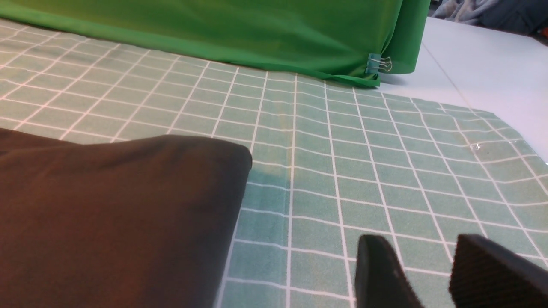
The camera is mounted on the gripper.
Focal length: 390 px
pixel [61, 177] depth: 30 cm
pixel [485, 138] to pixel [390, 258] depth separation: 43 cm
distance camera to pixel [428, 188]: 41 cm
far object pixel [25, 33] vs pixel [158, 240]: Pixel [25, 33]
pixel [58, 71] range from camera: 51 cm
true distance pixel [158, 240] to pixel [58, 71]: 37 cm
